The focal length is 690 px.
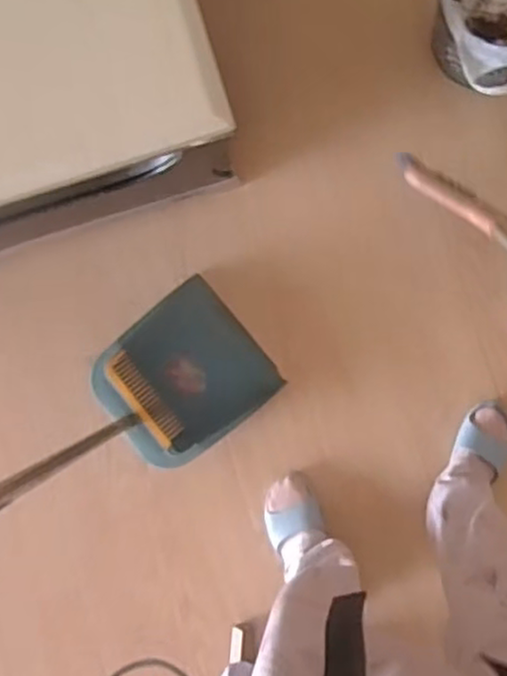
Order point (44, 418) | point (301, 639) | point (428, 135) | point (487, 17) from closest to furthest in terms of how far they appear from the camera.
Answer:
point (301, 639) → point (487, 17) → point (428, 135) → point (44, 418)

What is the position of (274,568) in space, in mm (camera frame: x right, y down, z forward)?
(42, 420, 1322)

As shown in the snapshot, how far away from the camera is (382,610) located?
4.071ft

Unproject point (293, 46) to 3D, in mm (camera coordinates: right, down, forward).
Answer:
(76, -548, 1259)

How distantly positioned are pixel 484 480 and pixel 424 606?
238 millimetres

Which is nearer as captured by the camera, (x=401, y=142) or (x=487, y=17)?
(x=487, y=17)

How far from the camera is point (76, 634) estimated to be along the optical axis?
1.398 meters

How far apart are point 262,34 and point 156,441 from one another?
2.510 ft

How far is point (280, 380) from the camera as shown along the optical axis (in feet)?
4.367

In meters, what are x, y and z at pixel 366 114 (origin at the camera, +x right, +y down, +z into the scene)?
(0.209, -0.416, 1.245)

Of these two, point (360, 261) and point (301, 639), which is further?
point (360, 261)

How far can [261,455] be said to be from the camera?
1325mm

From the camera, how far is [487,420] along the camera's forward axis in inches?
48.58

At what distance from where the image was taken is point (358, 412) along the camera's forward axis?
128.8cm

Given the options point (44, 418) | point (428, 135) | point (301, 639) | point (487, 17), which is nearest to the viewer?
point (301, 639)

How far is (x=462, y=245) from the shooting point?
1.236 meters

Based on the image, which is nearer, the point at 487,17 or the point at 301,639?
the point at 301,639

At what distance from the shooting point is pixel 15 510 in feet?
4.473

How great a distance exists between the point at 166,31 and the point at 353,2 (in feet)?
1.848

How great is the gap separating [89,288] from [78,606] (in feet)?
1.965

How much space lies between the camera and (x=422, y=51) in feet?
4.016

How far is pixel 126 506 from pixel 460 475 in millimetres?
614

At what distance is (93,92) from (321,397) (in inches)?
26.55
